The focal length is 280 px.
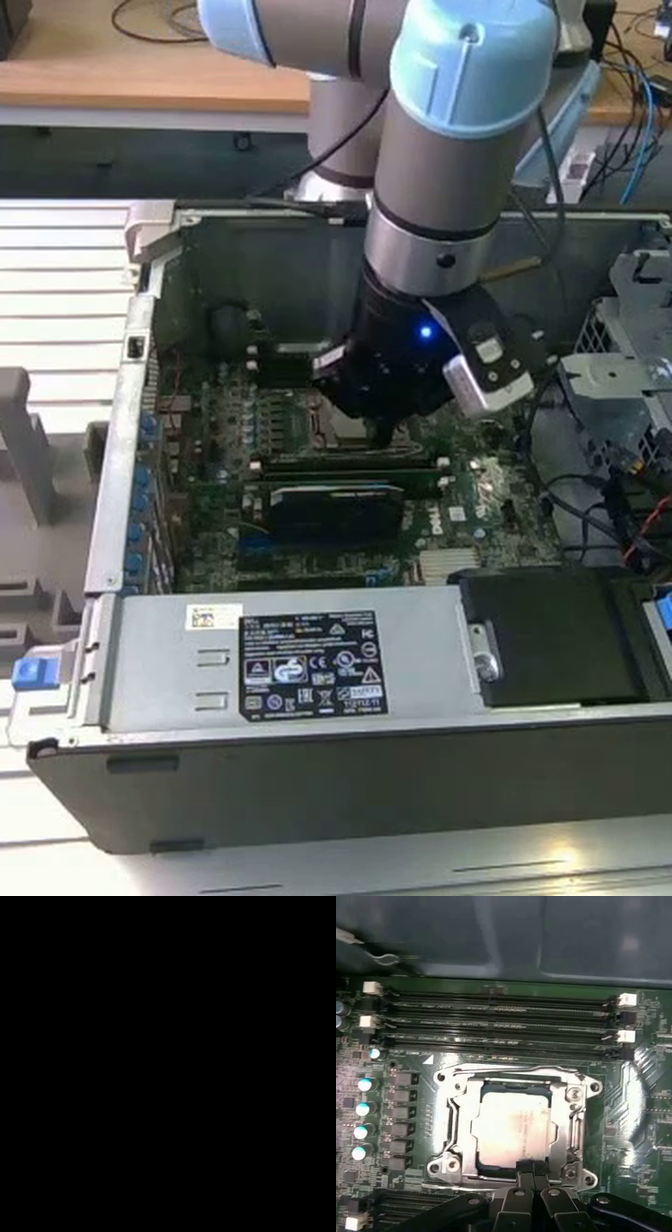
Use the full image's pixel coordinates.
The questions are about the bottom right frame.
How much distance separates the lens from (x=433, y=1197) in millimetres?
171

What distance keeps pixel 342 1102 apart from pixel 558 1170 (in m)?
0.143

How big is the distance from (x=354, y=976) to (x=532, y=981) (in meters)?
0.118

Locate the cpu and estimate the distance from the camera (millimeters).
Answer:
(514, 1128), 163 millimeters

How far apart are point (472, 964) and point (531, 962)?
0.125 ft

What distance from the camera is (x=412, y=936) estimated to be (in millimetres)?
142

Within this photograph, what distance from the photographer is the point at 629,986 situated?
17.0cm

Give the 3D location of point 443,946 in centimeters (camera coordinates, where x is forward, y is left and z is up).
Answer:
(14.9, 3.2, 6.3)

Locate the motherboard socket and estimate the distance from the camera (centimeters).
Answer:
(454, 1107), 17.0 centimeters

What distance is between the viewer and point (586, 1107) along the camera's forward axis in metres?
0.168

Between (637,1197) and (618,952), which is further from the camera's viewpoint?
(637,1197)

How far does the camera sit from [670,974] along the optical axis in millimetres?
153

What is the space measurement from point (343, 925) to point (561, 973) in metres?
0.116

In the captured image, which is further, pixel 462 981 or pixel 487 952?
pixel 462 981

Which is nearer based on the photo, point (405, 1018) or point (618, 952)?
point (618, 952)

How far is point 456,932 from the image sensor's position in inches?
5.22

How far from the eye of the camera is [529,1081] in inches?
6.58

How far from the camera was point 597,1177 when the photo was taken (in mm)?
165

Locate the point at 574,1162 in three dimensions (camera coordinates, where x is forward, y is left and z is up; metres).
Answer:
(0.161, -0.042, -0.058)
